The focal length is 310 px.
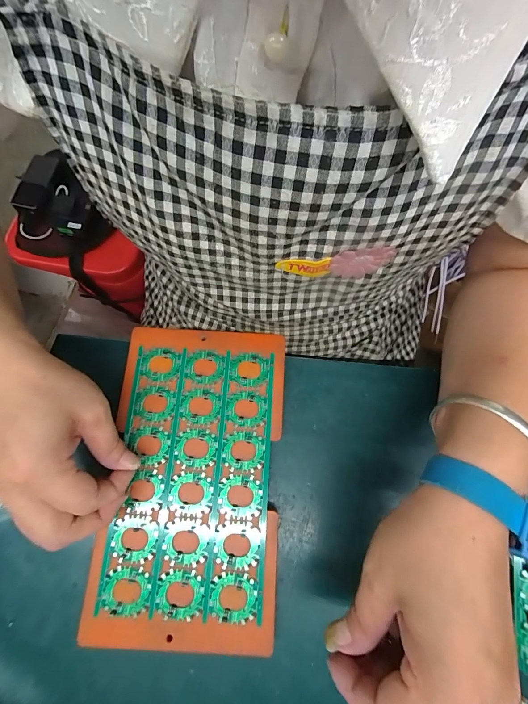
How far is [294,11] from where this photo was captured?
12.1cm

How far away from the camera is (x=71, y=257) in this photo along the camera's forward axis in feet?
1.985

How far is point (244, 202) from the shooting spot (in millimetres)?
153

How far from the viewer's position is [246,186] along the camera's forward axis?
0.478 ft

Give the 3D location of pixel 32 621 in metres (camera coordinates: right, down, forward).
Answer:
(-0.175, 0.204, 0.231)

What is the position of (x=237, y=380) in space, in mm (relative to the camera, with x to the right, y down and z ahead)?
(-23, 25, 267)

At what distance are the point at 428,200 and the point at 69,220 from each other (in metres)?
0.676

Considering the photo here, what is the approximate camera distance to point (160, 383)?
265mm

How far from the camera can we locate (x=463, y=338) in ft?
0.811

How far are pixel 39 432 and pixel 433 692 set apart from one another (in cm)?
22.9

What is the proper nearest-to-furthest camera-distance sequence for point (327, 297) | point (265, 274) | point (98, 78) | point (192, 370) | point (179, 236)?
point (98, 78) → point (179, 236) → point (265, 274) → point (327, 297) → point (192, 370)

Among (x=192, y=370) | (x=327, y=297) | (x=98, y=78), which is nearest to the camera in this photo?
(x=98, y=78)

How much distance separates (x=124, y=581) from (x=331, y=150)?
11.87 inches

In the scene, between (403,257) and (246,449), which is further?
(246,449)

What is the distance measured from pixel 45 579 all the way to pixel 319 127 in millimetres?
351

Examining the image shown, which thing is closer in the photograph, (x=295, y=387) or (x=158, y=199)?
(x=158, y=199)

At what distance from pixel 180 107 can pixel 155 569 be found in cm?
28.8

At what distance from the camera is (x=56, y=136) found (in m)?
0.177

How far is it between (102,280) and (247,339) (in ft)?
1.646

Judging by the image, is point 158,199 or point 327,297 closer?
point 158,199

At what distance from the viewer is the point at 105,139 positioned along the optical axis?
164 mm

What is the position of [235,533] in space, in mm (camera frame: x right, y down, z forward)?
(-22, 140, 235)

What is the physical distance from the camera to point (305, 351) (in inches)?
12.63
